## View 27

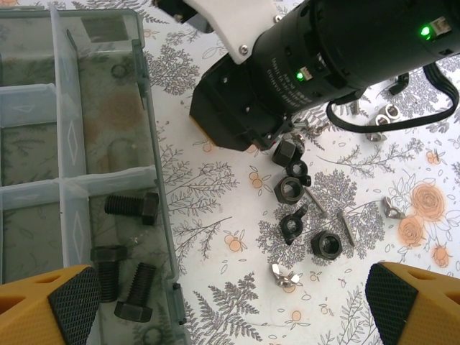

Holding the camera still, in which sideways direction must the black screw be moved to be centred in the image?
Right.

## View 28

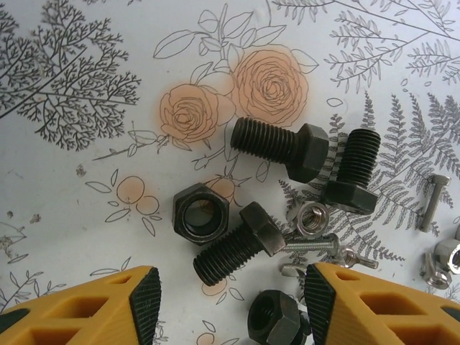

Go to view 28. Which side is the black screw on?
Right.

